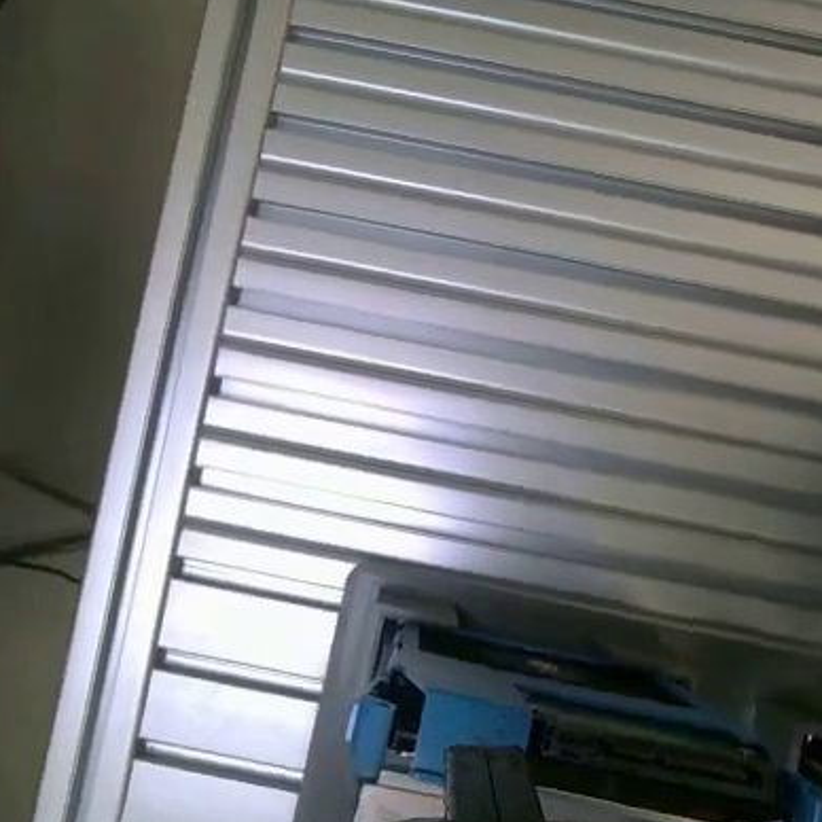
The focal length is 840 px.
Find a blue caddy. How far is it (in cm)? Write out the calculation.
Location: (373, 729)
Opposite edges: (360, 696), (817, 786)
Apparent span = √((817 − 360)² + (786 − 696)²) = 466 px
Actual span ≈ 11.2 cm
Distance = focal length × actual span ÷ apparent span = 840 × 11.2 ÷ 466 = 20.2 cm
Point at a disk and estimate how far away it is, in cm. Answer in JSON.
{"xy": [592, 698], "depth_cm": 23.4}
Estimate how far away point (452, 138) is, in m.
0.366
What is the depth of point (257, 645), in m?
0.356
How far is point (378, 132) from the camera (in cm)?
36.8
